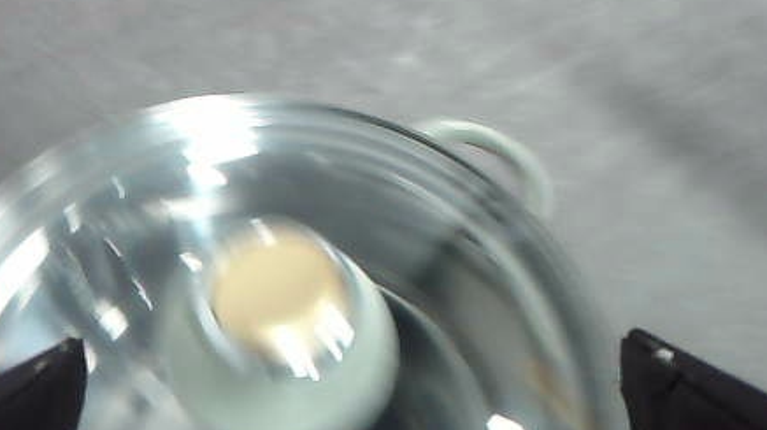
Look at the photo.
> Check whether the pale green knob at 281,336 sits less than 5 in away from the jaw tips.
Yes
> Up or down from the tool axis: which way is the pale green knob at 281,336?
Down
